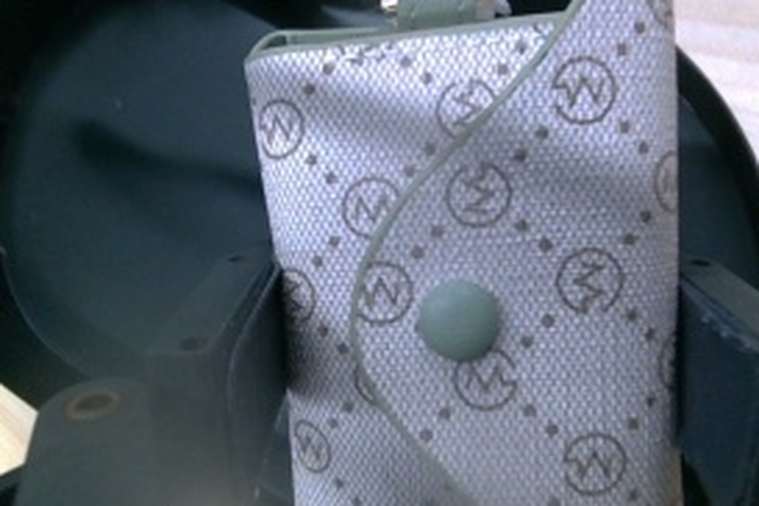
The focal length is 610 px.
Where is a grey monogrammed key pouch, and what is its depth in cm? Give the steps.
Location: (468, 143)
Opposite edges: (286, 279), (672, 270)
Span in pixels = √((672 - 286)² + (279 - 270)²) = 386 px
Real span ≈ 4.9 cm
Depth = focal length × real span / span in pixels = 610 × 4.9 / 386 = 7.7 cm
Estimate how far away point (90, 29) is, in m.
0.235
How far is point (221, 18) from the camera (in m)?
0.204
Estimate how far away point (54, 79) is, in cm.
24.5
